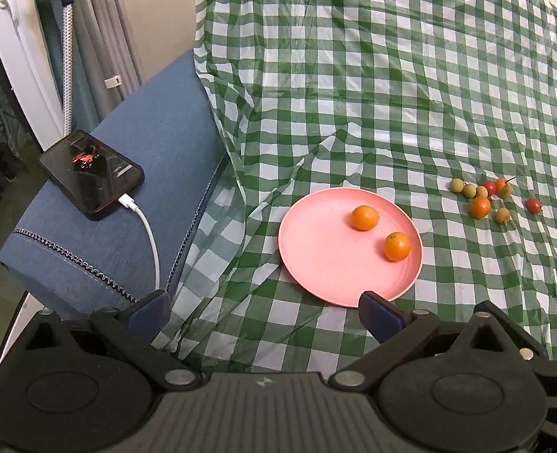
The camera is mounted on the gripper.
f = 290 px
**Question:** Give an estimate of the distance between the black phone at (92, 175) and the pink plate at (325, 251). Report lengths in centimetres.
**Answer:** ~30.2 cm

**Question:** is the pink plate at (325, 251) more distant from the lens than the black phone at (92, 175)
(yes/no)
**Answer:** Yes

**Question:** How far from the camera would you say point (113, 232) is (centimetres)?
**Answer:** ~24.4 cm

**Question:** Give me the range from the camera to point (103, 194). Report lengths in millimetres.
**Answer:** ~246 mm

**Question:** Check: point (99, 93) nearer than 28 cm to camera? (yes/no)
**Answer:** No

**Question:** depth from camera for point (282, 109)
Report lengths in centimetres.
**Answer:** ~55.9 cm

